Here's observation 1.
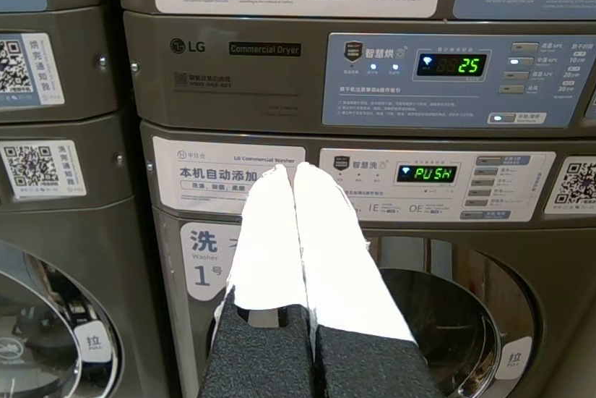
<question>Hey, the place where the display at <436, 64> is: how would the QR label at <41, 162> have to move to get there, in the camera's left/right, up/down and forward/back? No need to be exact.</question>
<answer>right by 47 cm / up by 9 cm / back by 12 cm</answer>
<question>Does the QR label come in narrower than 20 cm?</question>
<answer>yep</answer>
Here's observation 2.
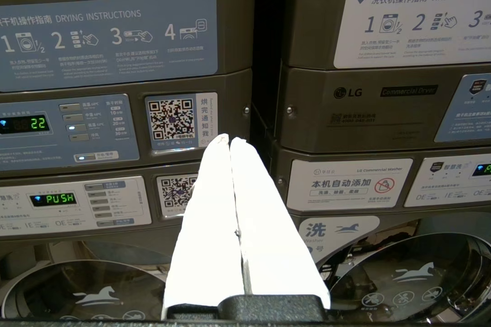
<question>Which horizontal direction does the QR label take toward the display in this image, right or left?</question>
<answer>left</answer>
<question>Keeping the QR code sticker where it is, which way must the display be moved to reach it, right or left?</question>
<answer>right</answer>
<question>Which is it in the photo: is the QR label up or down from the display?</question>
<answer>down</answer>
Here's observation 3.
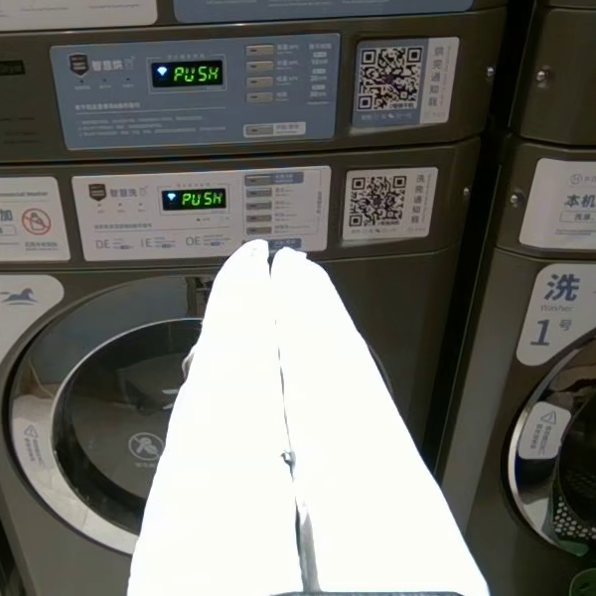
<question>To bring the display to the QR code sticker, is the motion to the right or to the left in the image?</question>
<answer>right</answer>
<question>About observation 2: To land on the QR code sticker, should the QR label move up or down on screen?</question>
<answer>up</answer>
